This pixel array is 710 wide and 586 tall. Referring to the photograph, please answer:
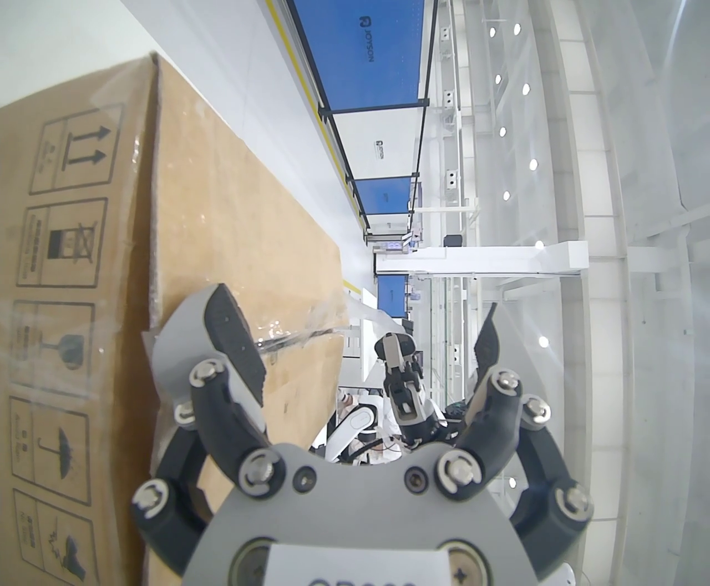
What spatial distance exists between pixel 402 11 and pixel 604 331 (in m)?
4.919

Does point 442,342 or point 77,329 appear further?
point 442,342

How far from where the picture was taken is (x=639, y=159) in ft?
11.500

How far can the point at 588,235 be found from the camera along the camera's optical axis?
4.043 metres

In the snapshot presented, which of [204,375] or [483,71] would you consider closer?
[204,375]

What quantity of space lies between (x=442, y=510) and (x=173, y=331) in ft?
0.300

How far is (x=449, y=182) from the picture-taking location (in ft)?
19.266

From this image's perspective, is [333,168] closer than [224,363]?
No

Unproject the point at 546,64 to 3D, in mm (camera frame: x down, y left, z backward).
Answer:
(-4286, -3436, -4587)

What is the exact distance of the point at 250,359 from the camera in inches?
3.95

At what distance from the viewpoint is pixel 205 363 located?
3.16 inches

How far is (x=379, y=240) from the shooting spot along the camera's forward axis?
234.47 inches

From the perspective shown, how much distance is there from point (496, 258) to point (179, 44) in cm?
555.5

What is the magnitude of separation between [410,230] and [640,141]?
3828 millimetres

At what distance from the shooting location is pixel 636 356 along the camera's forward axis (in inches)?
148.57

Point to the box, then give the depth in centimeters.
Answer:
[222, 221], 12.7 centimeters

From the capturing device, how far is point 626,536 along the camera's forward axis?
3.512 meters

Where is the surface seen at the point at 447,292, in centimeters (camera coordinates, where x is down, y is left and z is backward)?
(-1.4, -222.5, -695.2)
